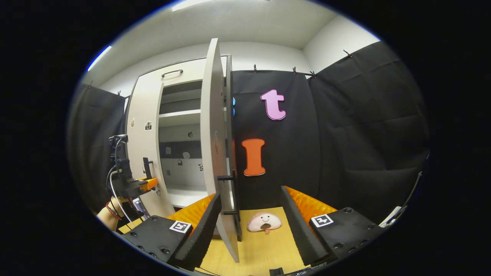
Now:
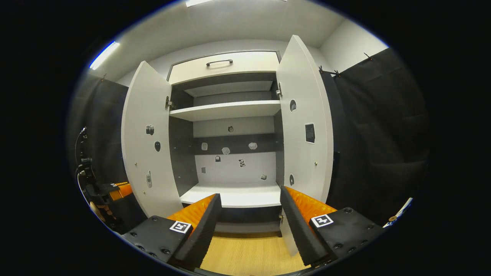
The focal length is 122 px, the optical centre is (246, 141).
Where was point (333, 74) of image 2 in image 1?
[308, 75]
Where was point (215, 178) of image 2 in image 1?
[179, 181]
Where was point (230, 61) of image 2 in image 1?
[180, 71]
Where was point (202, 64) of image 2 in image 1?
[159, 76]
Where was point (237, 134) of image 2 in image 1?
[195, 140]
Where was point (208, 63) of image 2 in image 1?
[163, 74]
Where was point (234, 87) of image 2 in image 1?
[191, 94]
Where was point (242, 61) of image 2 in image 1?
[192, 70]
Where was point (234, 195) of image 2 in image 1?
[190, 197]
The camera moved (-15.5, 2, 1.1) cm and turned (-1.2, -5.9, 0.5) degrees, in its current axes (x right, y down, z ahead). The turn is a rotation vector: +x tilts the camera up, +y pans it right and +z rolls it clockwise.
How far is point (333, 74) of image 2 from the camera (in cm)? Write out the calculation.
Match in image 1: (308, 75)
Lens distortion: too large to triangulate
Depth ~ 69.3 cm
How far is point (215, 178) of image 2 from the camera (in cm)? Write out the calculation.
Match in image 1: (179, 181)
Lens distortion: too large to triangulate
Depth ~ 63.1 cm
